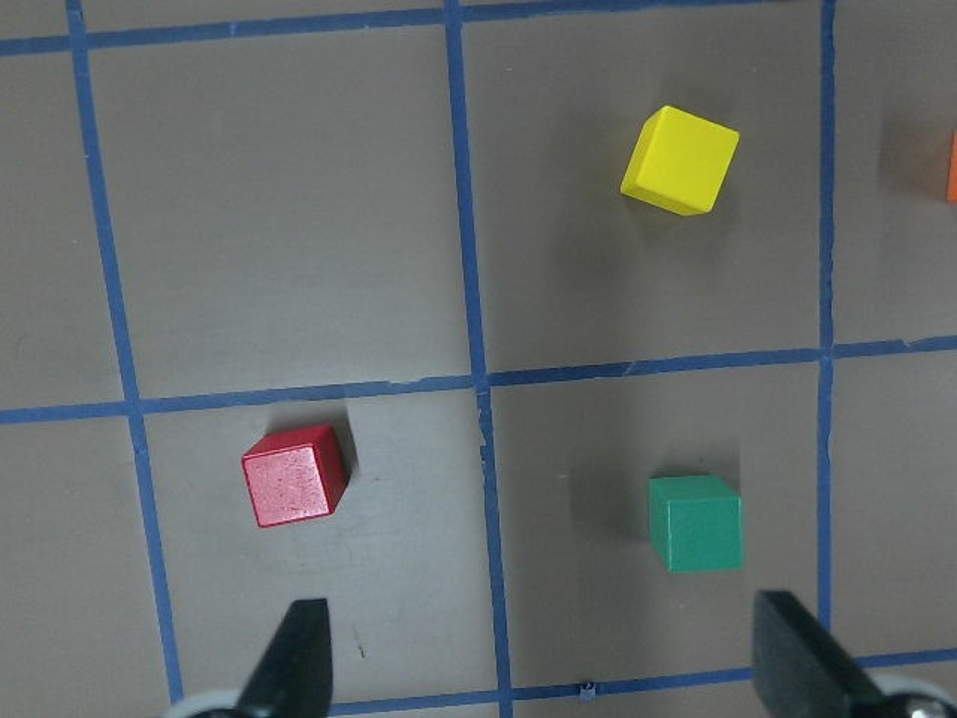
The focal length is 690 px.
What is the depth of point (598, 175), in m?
0.463
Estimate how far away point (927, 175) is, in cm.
46.9
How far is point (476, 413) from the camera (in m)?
0.486
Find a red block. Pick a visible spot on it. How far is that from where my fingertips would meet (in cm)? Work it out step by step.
Where the fingertips would meet: at (536, 610), depth ≈ 16.0 cm
Red block: at (296, 479), depth ≈ 43.7 cm
Ahead = object depth - fingertip depth = 43.7 - 16.0 = 27.7 cm
Right of the fingertips ≈ -13.0 cm
Down from the fingertips ≈ 1.7 cm
Distance = √(ahead² + right² + down²) = √(27.7² + (-13.0)² + 1.7²) = 30.6 cm
